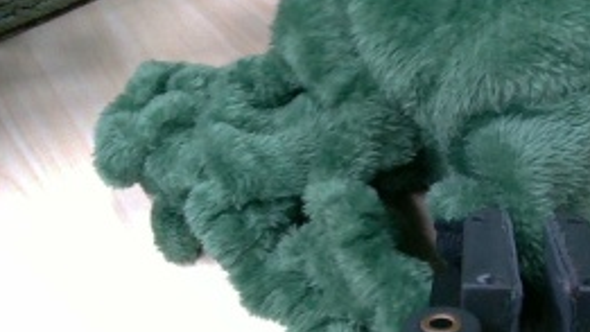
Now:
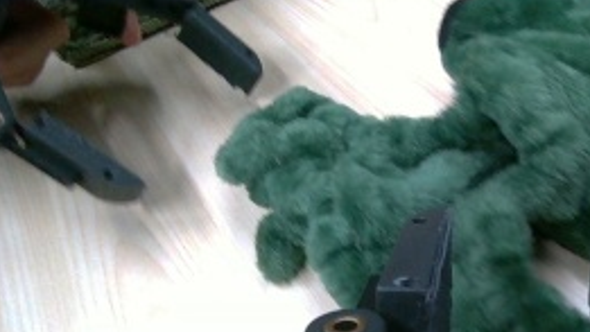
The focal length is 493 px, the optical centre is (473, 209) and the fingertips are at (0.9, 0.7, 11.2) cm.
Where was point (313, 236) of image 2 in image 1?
[190, 203]
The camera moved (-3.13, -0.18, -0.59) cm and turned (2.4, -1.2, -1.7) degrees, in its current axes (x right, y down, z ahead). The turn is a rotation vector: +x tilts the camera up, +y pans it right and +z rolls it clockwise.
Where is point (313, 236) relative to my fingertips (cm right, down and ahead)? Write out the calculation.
Match in image 1: (190, 203)
Lens distortion: small
Corrected for the turn = (190, 203) rotated by (-2.4, 1.2, 1.7) degrees = (204, 215)
Parallax in x = 204 - 313 = -109 px
Pixels from centre = 204 - 473 = -269 px
Depth = (focal length * move right - pixels from centre * move ahead) / parallax = (493 * (-3.13) - (-269) * (-0.59)) / (-109) = (-1543.09 - 158.71) / (-109) = -1701.8 / (-109) = 15.6 cm
Right of the camera = (x - centre x) * depth / focal length = (313 - 473) * 15.6 / 493 = -5.1 cm
Down from the camera = (y - centre y) * depth / focal length = (236 - 209) * 15.6 / 493 = 0.9 cm
Offset = (right, down, depth) - fingertips = (-5.1, 0.9, 15.6) - (0.9, 0.7, 11.2) = (-6.0, 0.2, 4.4) cm
If I closed now, would that point be between the fingertips? no
